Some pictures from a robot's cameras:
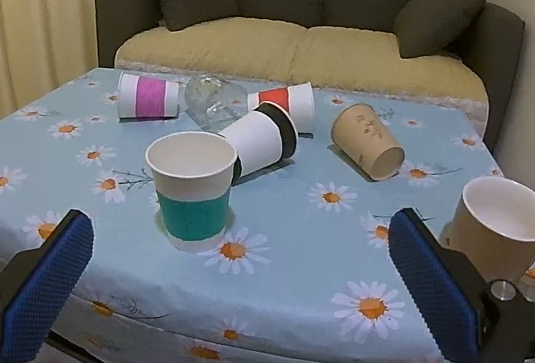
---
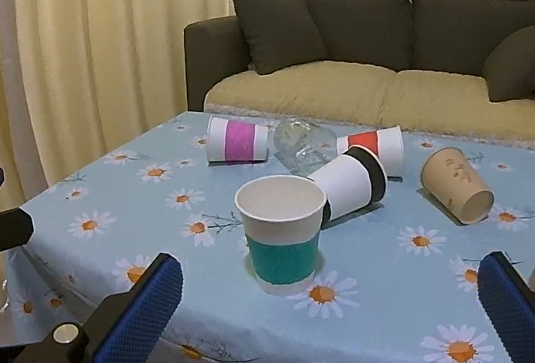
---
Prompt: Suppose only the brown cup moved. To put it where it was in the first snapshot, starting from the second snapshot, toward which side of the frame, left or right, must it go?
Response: left

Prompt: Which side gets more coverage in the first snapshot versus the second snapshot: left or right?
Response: right

